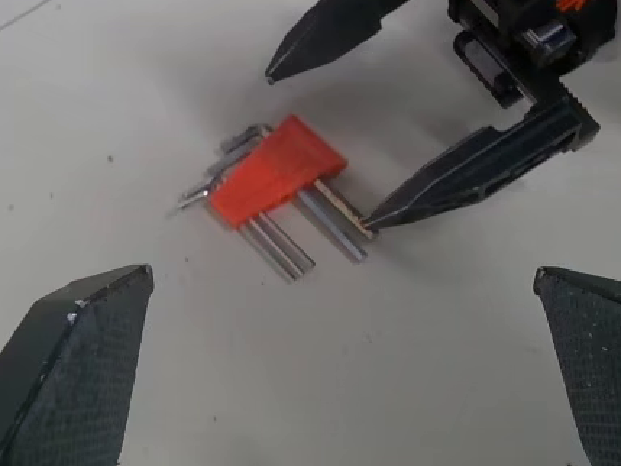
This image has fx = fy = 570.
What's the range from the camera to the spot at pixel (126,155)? 0.213 meters, roughly.
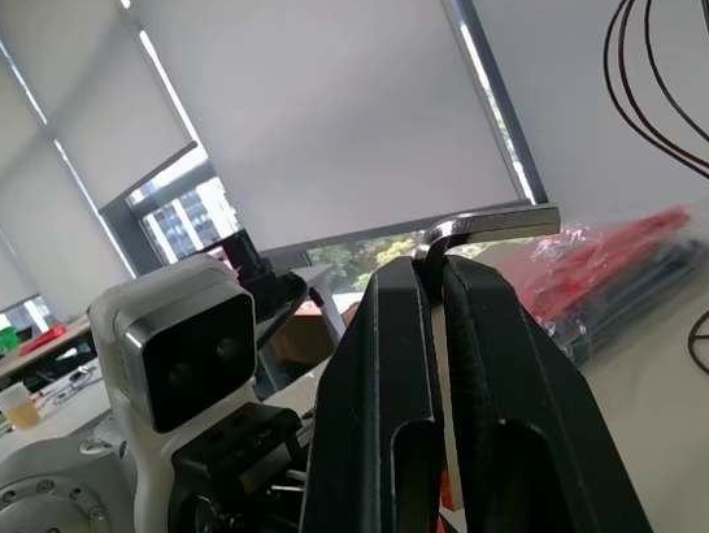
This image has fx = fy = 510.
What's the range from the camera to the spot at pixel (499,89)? 1.080 meters, roughly.
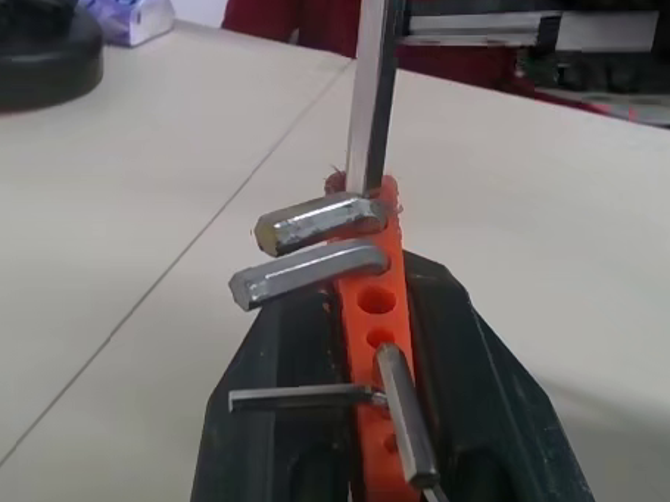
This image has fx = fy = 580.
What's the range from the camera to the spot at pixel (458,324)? 0.071 meters, roughly.
